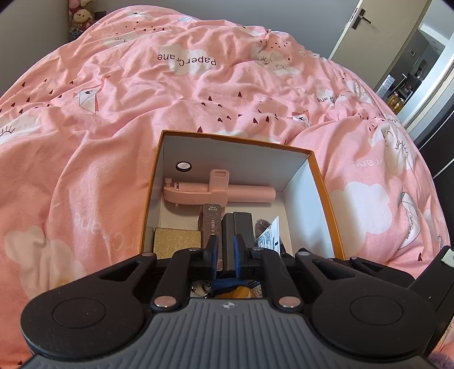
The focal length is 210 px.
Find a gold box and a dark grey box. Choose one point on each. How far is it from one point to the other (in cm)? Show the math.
Gold box: at (176, 241), depth ≈ 24.6 cm
Dark grey box: at (238, 227), depth ≈ 24.1 cm
Gap in the image plane ≈ 7.7 cm
Depth gap = 24.6 − 24.1 = 0.5 cm
Straight-line distance = √(gap in the image plane² + depth gap²) = √(7.7² + 0.5²) = 7.7 cm
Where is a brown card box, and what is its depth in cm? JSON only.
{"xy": [211, 224], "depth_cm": 25.6}
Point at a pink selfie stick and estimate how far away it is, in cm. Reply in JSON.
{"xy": [218, 191], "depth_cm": 30.4}
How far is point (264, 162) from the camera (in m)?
0.30
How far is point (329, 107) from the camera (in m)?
0.60
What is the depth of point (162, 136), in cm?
24.0
